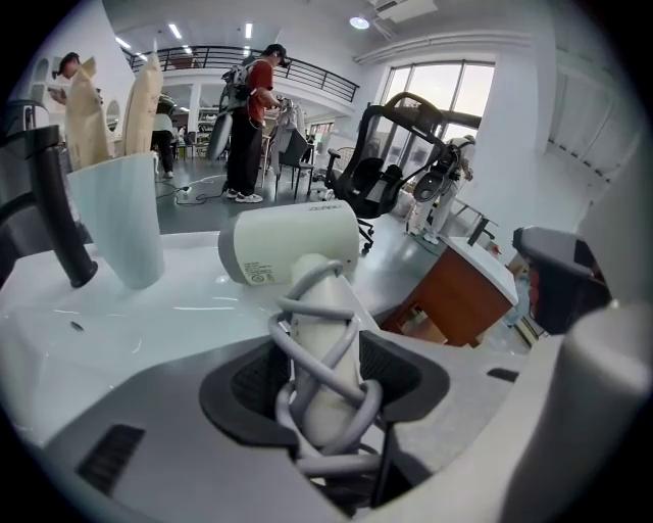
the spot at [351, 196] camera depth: 99.6 cm
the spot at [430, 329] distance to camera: 68.5 cm
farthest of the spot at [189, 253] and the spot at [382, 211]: the spot at [382, 211]
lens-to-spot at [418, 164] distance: 77.8 cm
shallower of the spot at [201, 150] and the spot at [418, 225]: the spot at [418, 225]
